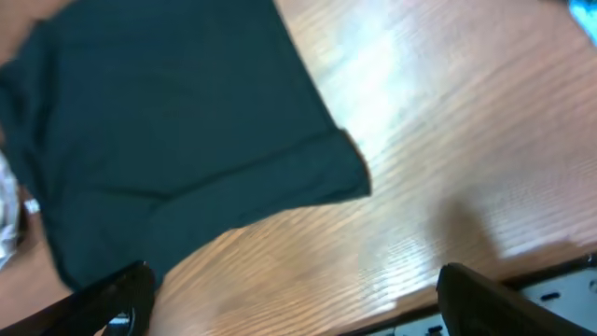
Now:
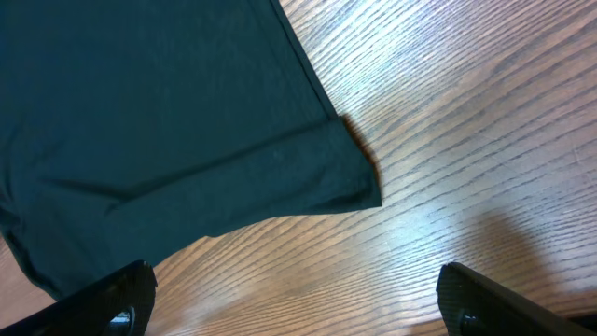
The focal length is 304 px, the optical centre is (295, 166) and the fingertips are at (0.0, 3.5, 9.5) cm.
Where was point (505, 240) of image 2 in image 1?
[459, 220]
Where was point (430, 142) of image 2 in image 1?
[402, 148]
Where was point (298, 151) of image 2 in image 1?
[308, 156]
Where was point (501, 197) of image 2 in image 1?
[453, 187]
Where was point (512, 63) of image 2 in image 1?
[452, 95]
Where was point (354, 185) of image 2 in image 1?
[350, 179]
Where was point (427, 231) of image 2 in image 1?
[404, 217]
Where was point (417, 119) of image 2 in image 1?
[393, 133]
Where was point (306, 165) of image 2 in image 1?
[314, 166]
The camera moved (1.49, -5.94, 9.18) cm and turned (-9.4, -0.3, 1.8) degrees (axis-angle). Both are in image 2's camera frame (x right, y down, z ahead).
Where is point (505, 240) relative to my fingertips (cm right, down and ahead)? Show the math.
In image 1: (459, 220)
Lens distortion: small
Corrected for the turn = (459, 220) rotated by (9.4, 0.3, -1.8) degrees = (460, 165)
Disparity in y = 165 - 240 = -75 px
Pixels from centre = 165 - 166 = -1 px
Depth = (focal length × move down - pixels from centre × move ahead) / disparity = (304 × (-5.94) - (-1) × 9.18) / (-75) = (-1805.76 - (-9.18)) / (-75) = -1796.58 / (-75) = 24.0 cm
Right of the camera ≈ 16.8 cm
Down from the camera ≈ 5.9 cm
From the fingertips = (right, down, depth) - fingertips = (16.8, 5.9, 24.0) - (0.0, 3.5, 9.5) = (16.8, 2.4, 14.5) cm
Between the fingers? no
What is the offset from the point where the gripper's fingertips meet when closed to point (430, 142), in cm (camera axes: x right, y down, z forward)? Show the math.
In image 1: (402, 148)
Lens distortion: small
Corrected for the turn = (402, 148) rotated by (9.4, 0.3, -1.8) degrees = (405, 93)
Disparity in y = 93 - 142 = -49 px
Pixels from centre = 93 - 166 = -73 px
Depth = (focal length × move down - pixels from centre × move ahead) / disparity = (304 × (-5.94) - (-73) × 9.18) / (-49) = (-1805.76 - (-670.14)) / (-49) = -1135.62 / (-49) = 23.2 cm
Right of the camera = (x - centre x) × depth / focal length = (430 - 295) × 23.2 / 304 = 10.3 cm
Down from the camera = (y - centre y) × depth / focal length = (142 - 166) × 23.2 / 304 = -1.8 cm
From the fingertips = (right, down, depth) - fingertips = (10.3, -1.8, 23.2) - (0.0, 3.5, 9.5) = (10.3, -5.3, 13.7) cm
Between the fingers? no
